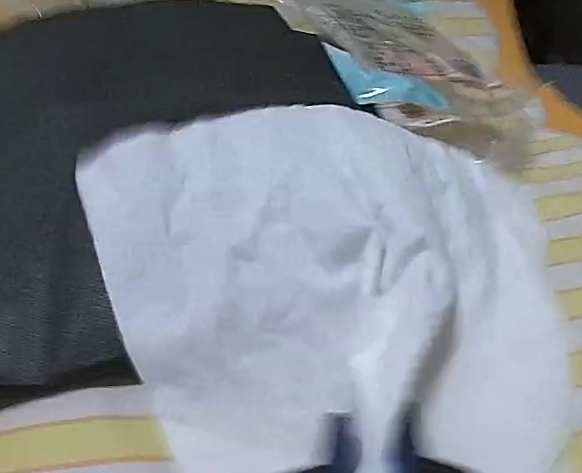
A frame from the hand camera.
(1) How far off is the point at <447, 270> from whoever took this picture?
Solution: ~0.143 m.
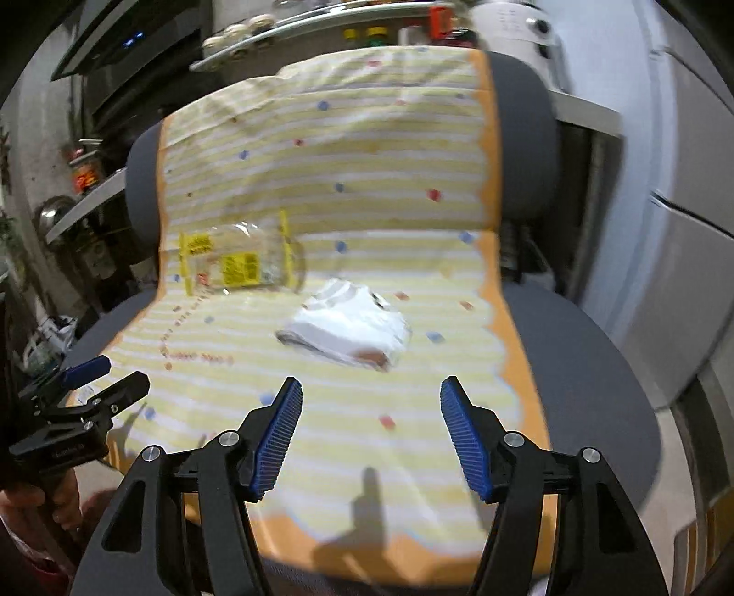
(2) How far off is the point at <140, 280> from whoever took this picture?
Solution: ~0.980 m.
